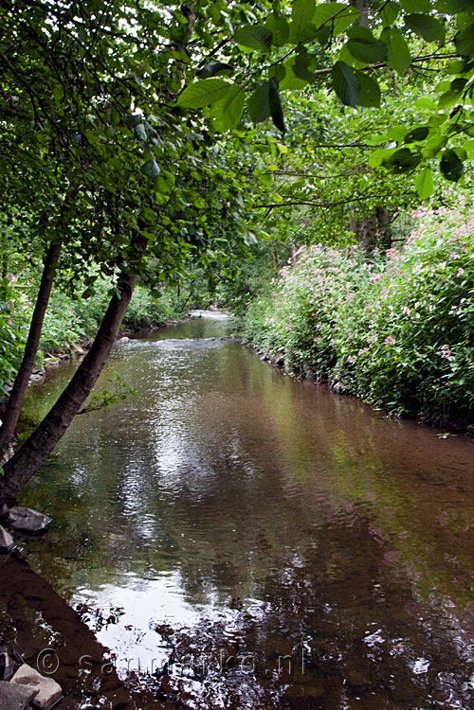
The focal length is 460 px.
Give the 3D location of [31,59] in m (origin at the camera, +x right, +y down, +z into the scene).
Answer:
(-1.37, -1.98, 3.07)

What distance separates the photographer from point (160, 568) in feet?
11.8

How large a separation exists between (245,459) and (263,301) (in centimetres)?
1317

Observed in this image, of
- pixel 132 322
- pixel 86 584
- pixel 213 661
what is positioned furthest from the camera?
pixel 132 322

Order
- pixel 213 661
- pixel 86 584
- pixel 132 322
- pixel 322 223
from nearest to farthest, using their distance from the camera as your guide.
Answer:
pixel 213 661
pixel 86 584
pixel 322 223
pixel 132 322

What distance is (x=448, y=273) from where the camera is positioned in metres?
6.55

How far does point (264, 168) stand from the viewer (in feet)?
12.4

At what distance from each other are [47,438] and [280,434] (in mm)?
4122

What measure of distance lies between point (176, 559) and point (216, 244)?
2533 mm

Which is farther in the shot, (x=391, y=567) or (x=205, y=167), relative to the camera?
(x=391, y=567)

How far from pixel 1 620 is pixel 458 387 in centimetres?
581

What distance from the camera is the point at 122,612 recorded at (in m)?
3.05

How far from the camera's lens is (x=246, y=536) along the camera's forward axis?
163 inches

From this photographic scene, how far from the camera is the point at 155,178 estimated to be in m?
1.87

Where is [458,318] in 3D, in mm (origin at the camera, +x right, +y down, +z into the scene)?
(3150, -519, 6531)

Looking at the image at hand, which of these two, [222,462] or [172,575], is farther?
[222,462]

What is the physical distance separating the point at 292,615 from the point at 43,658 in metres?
1.50

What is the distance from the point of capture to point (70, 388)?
4.13 meters

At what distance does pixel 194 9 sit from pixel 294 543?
151 inches

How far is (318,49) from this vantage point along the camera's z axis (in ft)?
17.1

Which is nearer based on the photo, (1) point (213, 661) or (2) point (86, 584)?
(1) point (213, 661)

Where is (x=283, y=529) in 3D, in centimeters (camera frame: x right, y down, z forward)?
(43, 161, 423)

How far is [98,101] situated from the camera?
105 inches
